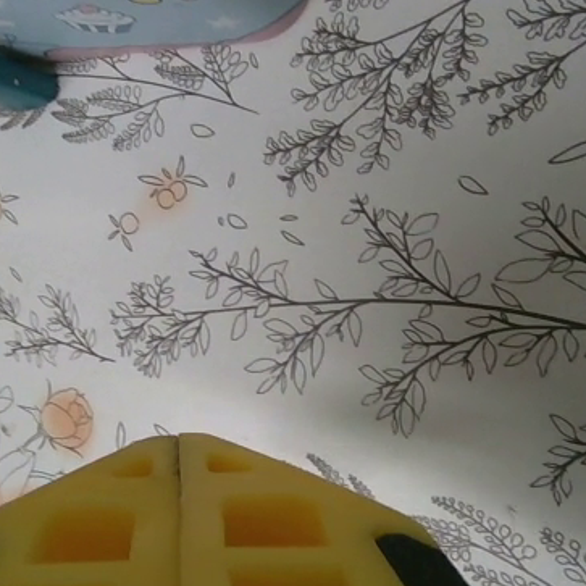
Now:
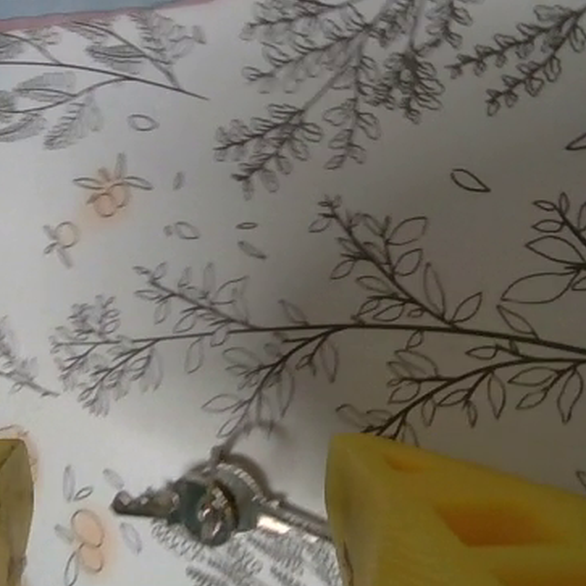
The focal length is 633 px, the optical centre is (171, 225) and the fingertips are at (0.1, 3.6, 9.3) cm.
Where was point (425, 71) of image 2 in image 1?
[440, 98]
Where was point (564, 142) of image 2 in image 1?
[547, 157]
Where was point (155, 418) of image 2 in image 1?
[203, 379]
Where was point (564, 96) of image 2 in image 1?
[548, 121]
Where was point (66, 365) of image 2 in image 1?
[124, 335]
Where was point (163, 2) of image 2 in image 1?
[230, 39]
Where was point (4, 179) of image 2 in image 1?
[73, 175]
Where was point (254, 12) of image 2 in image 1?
[302, 44]
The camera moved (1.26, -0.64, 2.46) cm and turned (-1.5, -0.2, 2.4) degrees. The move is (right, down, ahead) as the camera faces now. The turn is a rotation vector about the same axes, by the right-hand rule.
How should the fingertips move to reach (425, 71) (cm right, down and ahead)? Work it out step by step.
In image 1: (440, 98)
Lens distortion: small, but the parallax is too slight for a reliable depth
Estimated depth ≈ 9.6 cm
Right of the camera = (x - centre x) × depth / focal length = (425 - 171) × 9.6 / 633 = 3.9 cm
Down from the camera = (y - centre y) × depth / focal length = (71 - 225) × 9.6 / 633 = -2.3 cm
Offset = (right, down, depth) - fingertips = (3.9, -2.3, 9.6) - (0.1, 3.6, 9.3) = (3.8, -5.9, 0.3) cm
Between the fingers? no
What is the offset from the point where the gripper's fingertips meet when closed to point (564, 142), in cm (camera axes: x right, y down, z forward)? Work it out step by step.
In image 1: (547, 157)
Lens distortion: small
Without the rotation = (547, 157) rotated by (1.5, 0.2, -2.4) degrees = (548, 124)
Parallax in y = 124 - 142 = -18 px
Pixels from centre = 124 - 225 = -101 px
Depth = (focal length × move down - pixels from centre × move ahead) / parallax = (633 × (-0.64) - (-101) × 2.46) / (-18) = (-405.12 - (-248.46)) / (-18) = -156.66 / (-18) = 8.7 cm
Right of the camera = (x - centre x) × depth / focal length = (564 - 171) × 8.7 / 633 = 5.4 cm
Down from the camera = (y - centre y) × depth / focal length = (142 - 225) × 8.7 / 633 = -1.1 cm
Offset = (right, down, depth) - fingertips = (5.4, -1.1, 8.7) - (0.1, 3.6, 9.3) = (5.3, -4.7, -0.6) cm
Between the fingers? no
